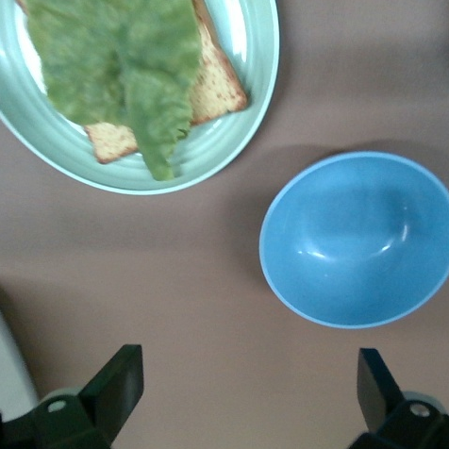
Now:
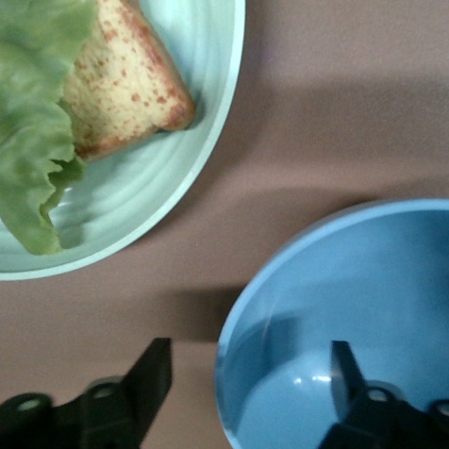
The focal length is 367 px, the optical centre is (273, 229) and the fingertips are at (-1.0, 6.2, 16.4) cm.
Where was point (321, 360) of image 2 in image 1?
[312, 241]
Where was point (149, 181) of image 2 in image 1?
[220, 140]
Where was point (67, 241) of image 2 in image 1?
[175, 173]
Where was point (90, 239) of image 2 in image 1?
[186, 172]
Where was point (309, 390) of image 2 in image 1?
[306, 257]
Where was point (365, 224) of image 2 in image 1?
[340, 165]
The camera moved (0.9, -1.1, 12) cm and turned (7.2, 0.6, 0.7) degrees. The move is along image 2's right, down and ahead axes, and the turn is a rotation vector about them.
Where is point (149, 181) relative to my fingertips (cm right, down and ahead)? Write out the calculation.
Match in image 1: (220, 140)
Lens distortion: small
With the camera's turn undone = (220, 140) rotated by (-7.2, -0.6, -0.7) degrees = (216, 188)
Parallax in x = 216 - 149 = 67 px
Pixels from centre = 216 - 273 = -57 px
Depth = (focal length * move right - pixels from centre * move ahead) / parallax = (367 * 0.9 - (-57) * 12) / 67 = (330.3 - (-684)) / 67 = 1014.3 / 67 = 15.1 cm
Right of the camera = (x - centre x) * depth / focal length = (149 - 273) * 15.1 / 367 = -5.1 cm
Down from the camera = (y - centre y) * depth / focal length = (181 - 229) * 15.1 / 367 = -2.0 cm
From the fingertips = (right, down, depth) - fingertips = (-5.1, -2.0, 15.1) - (-1.0, 6.2, 16.4) = (-4.1, -8.2, -1.3) cm
Is that point where the fingertips would close? no
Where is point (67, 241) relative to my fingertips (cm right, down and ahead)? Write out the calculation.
Match in image 1: (175, 173)
Lens distortion: small
With the camera's turn undone = (175, 173) rotated by (-7.2, -0.6, -0.7) degrees = (172, 221)
Parallax in x = 172 - 67 = 105 px
Pixels from centre = 172 - 273 = -101 px
Depth = (focal length * move right - pixels from centre * move ahead) / parallax = (367 * 0.9 - (-101) * 12) / 105 = (330.3 - (-1212)) / 105 = 1542.3 / 105 = 14.7 cm
Right of the camera = (x - centre x) * depth / focal length = (67 - 273) * 14.7 / 367 = -8.3 cm
Down from the camera = (y - centre y) * depth / focal length = (241 - 229) * 14.7 / 367 = 0.5 cm
From the fingertips = (right, down, depth) - fingertips = (-8.3, 0.5, 14.7) - (-1.0, 6.2, 16.4) = (-7.3, -5.7, -1.7) cm
Is that point where the fingertips would close? no
